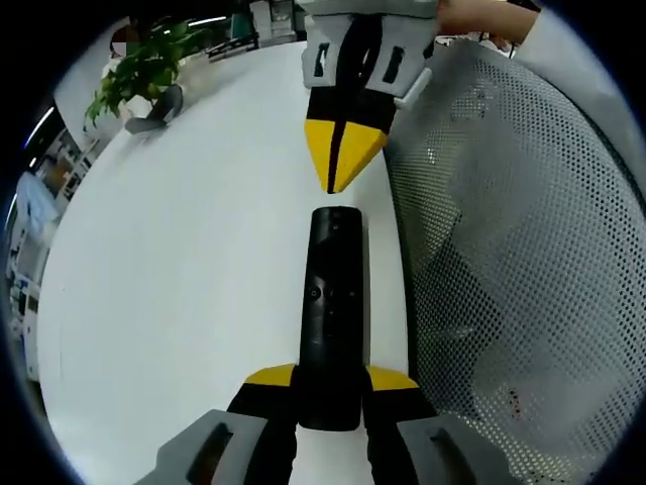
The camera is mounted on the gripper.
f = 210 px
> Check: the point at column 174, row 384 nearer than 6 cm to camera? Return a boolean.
false
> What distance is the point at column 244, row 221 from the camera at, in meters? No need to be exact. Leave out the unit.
0.18
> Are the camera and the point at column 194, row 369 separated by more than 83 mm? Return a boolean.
true
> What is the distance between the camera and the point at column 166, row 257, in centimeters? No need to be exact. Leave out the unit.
17
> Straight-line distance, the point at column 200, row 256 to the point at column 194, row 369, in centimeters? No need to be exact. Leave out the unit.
10
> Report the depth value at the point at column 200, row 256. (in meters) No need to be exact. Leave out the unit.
0.16
